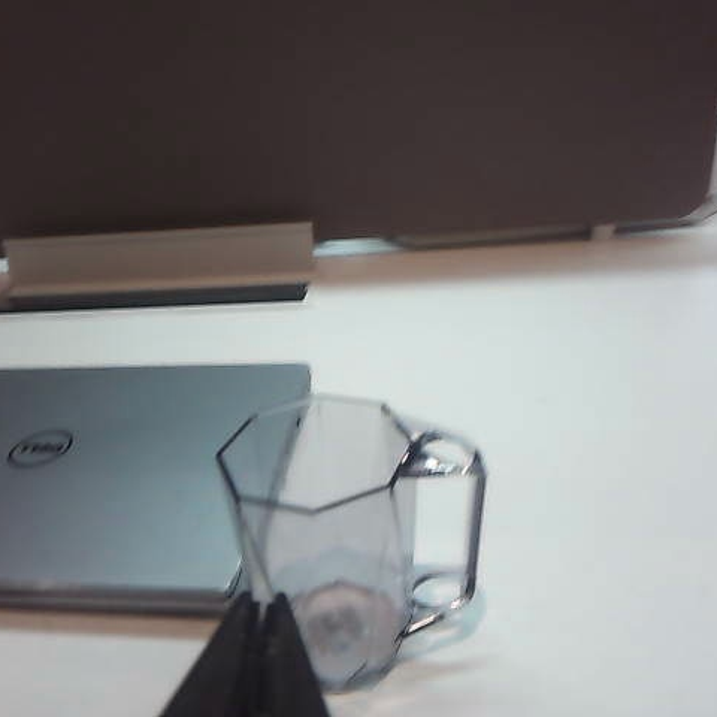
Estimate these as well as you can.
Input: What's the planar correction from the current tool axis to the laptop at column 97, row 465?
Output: 14.0 cm to the left and 19.8 cm down
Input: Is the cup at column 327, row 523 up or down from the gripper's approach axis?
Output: down
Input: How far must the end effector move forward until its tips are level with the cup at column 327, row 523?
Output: approximately 11.7 cm
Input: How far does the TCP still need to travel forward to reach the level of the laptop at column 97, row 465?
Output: approximately 26.1 cm
